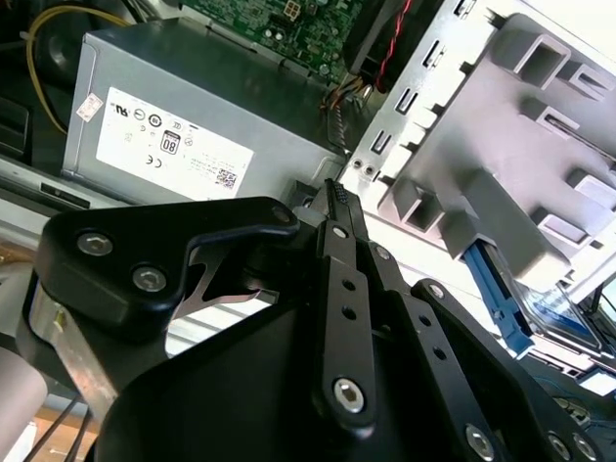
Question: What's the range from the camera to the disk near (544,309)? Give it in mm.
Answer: Roughly 306 mm.

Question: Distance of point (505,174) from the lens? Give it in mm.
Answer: It's 366 mm away.

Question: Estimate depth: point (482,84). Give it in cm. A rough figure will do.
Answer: 32 cm.

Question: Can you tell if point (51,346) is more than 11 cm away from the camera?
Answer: no

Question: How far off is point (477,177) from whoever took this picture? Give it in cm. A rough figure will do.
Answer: The camera is 36 cm from point (477,177).

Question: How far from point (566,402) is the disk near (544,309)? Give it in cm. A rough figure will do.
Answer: Around 197 cm, point to point.

